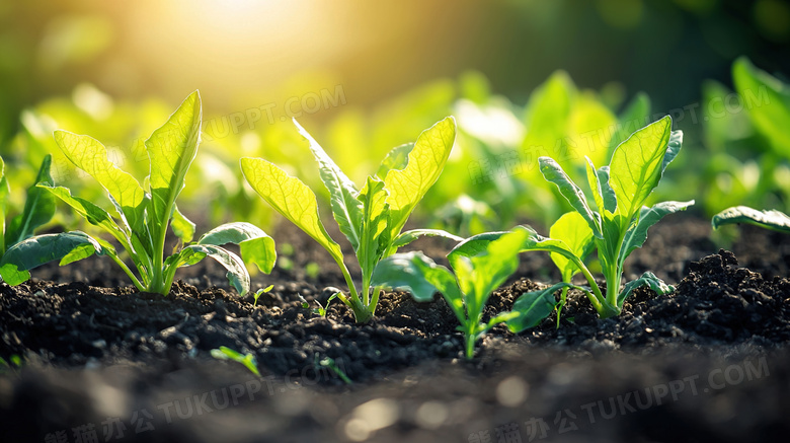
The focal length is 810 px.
the young plant sprout near (x=608, y=219) real width:
113 mm
length (the green leaf near (x=171, y=162)):
88 mm
camera range to the young plant sprout near (x=608, y=219):
452 mm
the green leaf near (x=171, y=162) camera range:
443 mm
